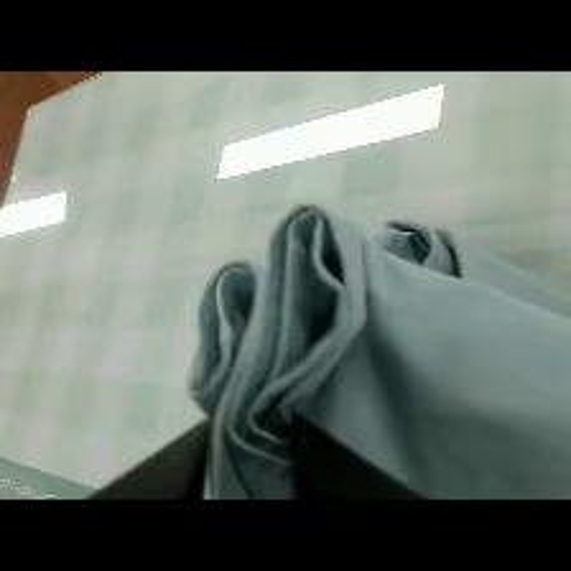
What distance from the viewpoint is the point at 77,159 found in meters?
0.576

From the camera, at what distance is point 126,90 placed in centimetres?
54.7

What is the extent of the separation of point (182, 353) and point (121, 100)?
289mm

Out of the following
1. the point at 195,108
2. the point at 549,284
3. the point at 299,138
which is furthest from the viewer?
the point at 195,108

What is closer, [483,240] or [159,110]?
[483,240]

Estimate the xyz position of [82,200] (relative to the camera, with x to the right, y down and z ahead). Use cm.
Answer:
(-15.4, -11.0, 54.5)

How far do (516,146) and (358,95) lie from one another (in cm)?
10.7

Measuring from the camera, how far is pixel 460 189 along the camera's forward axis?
0.276m

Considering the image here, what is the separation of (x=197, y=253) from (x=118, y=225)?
116mm

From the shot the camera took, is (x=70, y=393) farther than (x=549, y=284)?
Yes

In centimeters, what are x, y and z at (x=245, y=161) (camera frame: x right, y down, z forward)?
(-0.1, -10.6, 39.4)

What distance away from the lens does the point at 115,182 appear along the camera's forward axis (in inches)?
20.15

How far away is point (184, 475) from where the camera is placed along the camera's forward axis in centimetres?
14.6

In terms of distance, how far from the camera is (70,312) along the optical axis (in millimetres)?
502

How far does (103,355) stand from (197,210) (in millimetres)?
133

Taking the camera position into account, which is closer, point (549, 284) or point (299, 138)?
point (549, 284)

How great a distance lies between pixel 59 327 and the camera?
50.6 cm

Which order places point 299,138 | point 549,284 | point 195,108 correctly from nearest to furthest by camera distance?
point 549,284 < point 299,138 < point 195,108

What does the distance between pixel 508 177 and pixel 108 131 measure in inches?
15.56

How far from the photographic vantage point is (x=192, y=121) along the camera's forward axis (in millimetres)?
456

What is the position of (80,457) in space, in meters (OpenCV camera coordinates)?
(-0.123, 0.103, 0.431)

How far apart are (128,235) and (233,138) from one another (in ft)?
0.399

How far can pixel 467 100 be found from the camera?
286mm
